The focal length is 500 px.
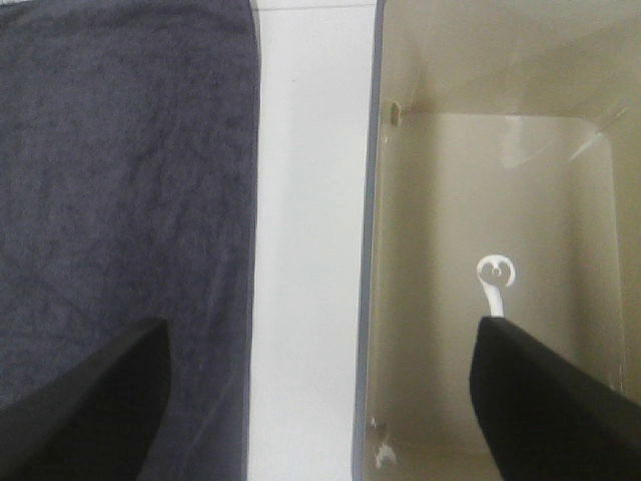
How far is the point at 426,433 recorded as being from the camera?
437 mm

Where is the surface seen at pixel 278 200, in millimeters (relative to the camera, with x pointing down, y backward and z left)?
(-21, -488, 41)

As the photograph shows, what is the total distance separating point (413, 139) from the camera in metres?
0.490

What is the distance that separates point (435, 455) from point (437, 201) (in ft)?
0.730

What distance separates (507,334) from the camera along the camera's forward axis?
0.105 meters

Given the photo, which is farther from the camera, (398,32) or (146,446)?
(398,32)

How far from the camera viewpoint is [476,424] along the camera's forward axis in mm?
437

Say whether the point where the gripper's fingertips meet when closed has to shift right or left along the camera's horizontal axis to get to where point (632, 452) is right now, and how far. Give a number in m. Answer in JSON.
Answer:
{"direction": "right", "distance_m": 0.040}

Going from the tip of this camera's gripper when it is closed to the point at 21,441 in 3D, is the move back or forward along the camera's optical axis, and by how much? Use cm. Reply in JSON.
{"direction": "back", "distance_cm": 5.3}

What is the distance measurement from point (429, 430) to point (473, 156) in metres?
0.253

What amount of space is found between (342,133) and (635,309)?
12.00 inches

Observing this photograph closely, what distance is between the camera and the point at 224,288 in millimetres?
474

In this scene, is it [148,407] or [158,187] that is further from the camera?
[158,187]

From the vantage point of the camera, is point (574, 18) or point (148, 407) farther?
point (574, 18)

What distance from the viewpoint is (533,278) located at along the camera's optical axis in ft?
1.503

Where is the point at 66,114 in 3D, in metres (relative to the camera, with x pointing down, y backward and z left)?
(-0.111, -0.519, 0.261)

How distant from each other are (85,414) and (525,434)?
0.256 feet

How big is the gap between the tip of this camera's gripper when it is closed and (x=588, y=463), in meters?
0.060

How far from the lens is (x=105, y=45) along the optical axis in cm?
53.3

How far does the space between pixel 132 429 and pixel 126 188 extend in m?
0.436

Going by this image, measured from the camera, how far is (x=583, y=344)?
44.4 centimetres

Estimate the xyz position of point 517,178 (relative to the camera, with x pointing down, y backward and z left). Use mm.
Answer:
(-42, -477, -186)

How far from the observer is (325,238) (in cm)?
47.8

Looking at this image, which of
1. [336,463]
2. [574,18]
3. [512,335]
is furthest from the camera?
[336,463]

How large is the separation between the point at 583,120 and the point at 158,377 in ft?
1.603

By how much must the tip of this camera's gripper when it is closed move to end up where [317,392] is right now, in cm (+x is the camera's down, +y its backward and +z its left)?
(12.0, -33.0, 0.3)

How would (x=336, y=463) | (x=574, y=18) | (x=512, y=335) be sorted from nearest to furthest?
(x=512, y=335) < (x=574, y=18) < (x=336, y=463)
